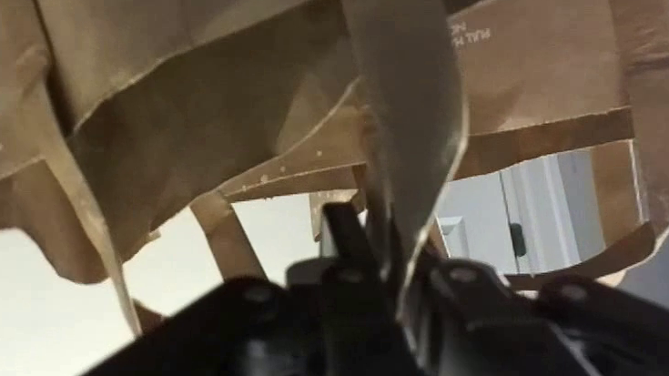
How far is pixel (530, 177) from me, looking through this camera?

69.9 inches

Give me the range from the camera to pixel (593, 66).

11.3 inches

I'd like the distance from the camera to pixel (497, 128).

11.7 inches

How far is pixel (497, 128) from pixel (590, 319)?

7.3 inches

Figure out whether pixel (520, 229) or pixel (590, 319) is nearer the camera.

Pixel (590, 319)

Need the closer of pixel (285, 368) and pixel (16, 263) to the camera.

Pixel (285, 368)

